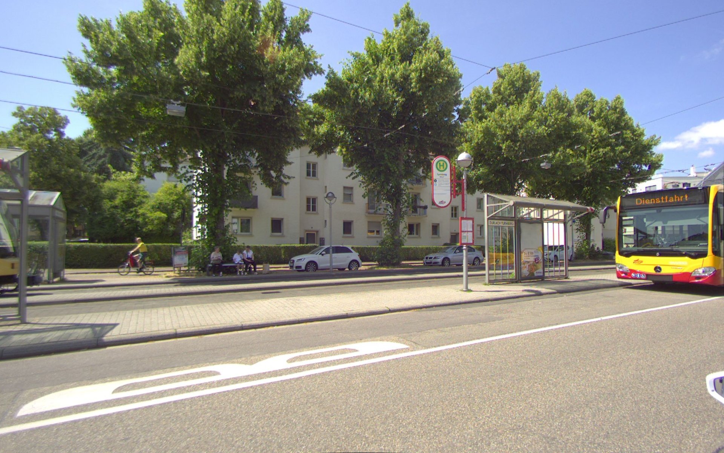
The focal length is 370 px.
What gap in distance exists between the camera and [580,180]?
33254 mm

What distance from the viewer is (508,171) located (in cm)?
2677

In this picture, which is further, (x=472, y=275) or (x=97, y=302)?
(x=472, y=275)

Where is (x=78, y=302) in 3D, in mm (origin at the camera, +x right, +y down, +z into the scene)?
(-6696, 1648, 8697)

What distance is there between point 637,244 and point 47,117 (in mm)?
46854

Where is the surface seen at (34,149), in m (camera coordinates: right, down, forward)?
(-30.60, -7.13, 34.45)

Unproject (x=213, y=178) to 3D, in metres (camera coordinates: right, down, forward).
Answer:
(-7.10, -2.31, 17.48)

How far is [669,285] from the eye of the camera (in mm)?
11618

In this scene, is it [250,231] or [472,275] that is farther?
[250,231]

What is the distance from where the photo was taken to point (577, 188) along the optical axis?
32620mm

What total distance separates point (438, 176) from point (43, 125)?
43500 mm

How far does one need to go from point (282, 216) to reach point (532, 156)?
67.5 feet

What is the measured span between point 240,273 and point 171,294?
5.82 meters

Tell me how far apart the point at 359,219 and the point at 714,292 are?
26.0 meters

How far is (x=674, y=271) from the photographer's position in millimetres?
10545

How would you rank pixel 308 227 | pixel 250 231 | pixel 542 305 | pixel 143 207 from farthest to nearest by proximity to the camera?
1. pixel 143 207
2. pixel 308 227
3. pixel 250 231
4. pixel 542 305

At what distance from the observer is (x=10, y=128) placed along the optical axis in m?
34.8

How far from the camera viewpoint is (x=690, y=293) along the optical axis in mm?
10042

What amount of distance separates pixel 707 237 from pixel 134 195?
44.0m

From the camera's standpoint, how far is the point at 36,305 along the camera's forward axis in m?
8.20

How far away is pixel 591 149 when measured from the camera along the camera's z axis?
95.6 ft

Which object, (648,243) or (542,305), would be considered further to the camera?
(648,243)

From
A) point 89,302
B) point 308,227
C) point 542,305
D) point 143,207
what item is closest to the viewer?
point 542,305
